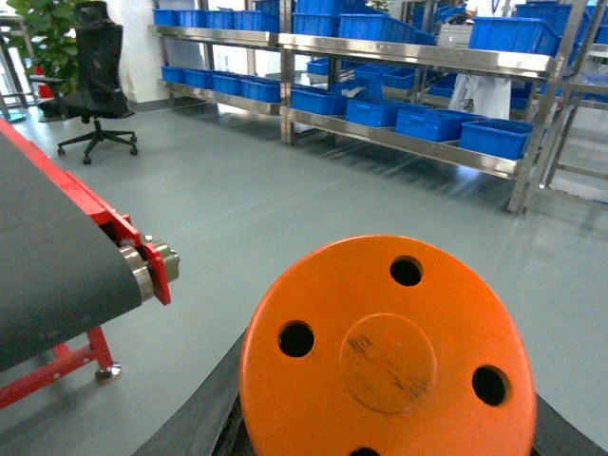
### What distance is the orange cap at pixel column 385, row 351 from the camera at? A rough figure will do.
approximately 7 centimetres

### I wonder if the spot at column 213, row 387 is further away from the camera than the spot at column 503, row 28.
no

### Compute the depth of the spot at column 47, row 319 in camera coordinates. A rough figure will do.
approximately 45 centimetres

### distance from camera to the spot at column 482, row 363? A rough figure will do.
approximately 7 centimetres

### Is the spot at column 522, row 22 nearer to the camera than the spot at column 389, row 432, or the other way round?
the spot at column 389, row 432

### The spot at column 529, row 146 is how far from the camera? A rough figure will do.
approximately 221 centimetres

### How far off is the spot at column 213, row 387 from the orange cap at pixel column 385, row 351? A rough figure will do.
approximately 3 centimetres

